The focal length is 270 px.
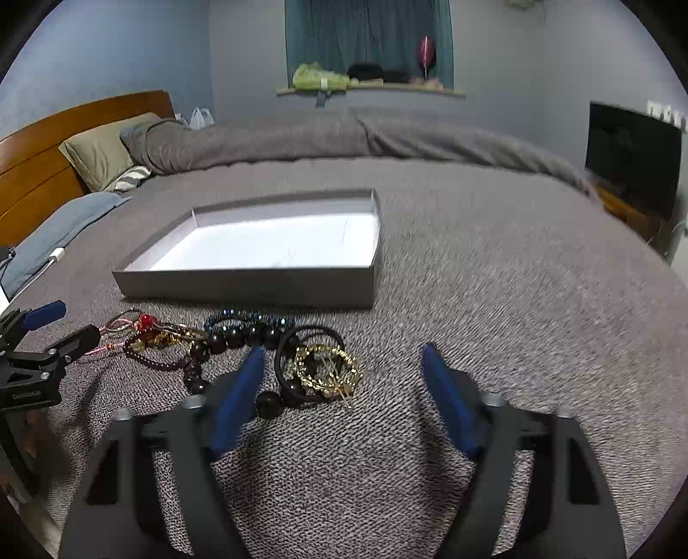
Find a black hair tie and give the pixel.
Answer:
[288, 366]

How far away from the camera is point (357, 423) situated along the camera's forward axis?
12.1 cm

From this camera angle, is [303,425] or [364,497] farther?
[303,425]

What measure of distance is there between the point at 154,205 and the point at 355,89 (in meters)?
2.00

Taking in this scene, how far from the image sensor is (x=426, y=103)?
5.878 feet

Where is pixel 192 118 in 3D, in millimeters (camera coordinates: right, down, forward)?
(-1196, -1324, 1593)

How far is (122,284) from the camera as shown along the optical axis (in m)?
0.23

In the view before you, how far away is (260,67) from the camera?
1.68 metres

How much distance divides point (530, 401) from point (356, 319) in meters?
0.13

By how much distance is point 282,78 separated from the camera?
5.745 feet

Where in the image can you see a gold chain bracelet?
(329, 370)

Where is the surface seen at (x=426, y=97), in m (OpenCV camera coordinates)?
(0.727, -1.568, 1.762)

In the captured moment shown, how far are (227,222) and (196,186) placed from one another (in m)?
0.37

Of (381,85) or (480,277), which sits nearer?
(480,277)

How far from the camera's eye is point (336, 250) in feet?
0.90

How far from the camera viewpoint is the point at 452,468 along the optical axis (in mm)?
97

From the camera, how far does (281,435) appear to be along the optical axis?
11.7 cm

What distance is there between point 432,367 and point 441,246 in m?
0.20
